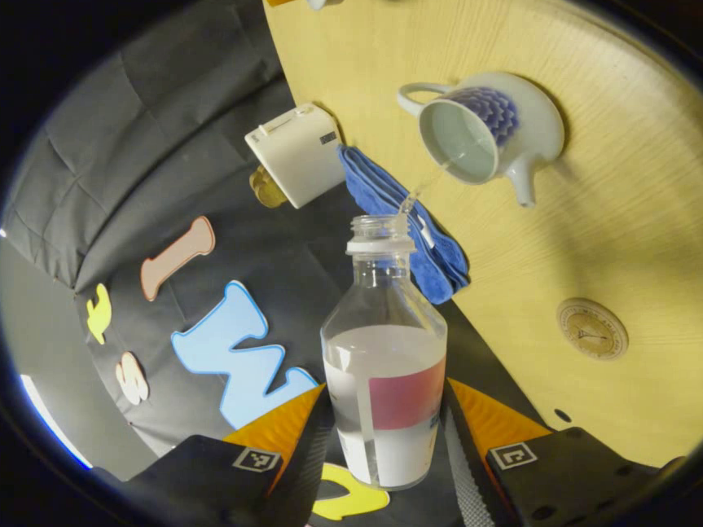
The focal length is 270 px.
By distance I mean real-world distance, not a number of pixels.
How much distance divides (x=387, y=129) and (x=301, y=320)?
47.8 centimetres

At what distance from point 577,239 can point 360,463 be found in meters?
0.251

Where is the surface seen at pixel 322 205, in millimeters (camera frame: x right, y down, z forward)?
(-76, -170, 659)

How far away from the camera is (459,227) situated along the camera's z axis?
0.350 metres

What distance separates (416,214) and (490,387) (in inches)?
19.59

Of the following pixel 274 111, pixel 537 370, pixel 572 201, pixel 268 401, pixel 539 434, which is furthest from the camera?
pixel 274 111

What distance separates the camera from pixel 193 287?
0.639m

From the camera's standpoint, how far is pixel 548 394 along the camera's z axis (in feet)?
1.236

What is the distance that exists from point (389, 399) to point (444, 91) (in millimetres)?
223

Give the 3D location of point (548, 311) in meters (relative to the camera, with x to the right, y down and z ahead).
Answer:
(0.253, 0.069, 0.261)

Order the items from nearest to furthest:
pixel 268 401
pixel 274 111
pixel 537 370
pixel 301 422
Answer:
1. pixel 301 422
2. pixel 537 370
3. pixel 268 401
4. pixel 274 111

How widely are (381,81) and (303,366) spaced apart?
62.6 cm

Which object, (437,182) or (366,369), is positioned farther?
(437,182)

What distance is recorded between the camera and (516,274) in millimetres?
291

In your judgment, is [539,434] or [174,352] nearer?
[539,434]

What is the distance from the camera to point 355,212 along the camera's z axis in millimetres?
644

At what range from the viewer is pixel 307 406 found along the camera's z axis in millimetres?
108

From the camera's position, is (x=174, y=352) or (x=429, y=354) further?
(x=174, y=352)

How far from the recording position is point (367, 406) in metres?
0.097

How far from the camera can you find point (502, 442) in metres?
0.060

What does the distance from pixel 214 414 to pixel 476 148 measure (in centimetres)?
83.5

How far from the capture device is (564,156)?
0.123m

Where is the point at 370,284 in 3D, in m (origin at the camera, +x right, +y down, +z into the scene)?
(0.008, 0.010, 0.111)
